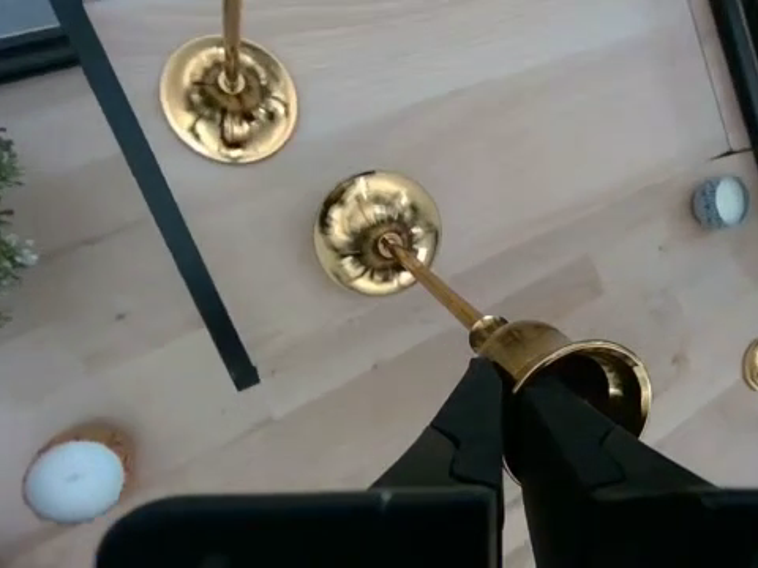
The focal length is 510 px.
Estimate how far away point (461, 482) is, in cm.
6.0
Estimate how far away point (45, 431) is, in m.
0.359
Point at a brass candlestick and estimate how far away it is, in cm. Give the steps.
Pixel: (229, 97)
Endpoints: (171, 127), (275, 58)
Span in pixels = √((275 − 171)² + (127 − 58)²) = 125 px
Physical span ≈ 6.5 cm
Distance = focal length × physical span ÷ span in pixels = 510 × 6.5 ÷ 125 = 26.5 cm
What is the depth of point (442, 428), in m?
0.075
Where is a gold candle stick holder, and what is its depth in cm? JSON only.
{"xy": [376, 221], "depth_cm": 25.0}
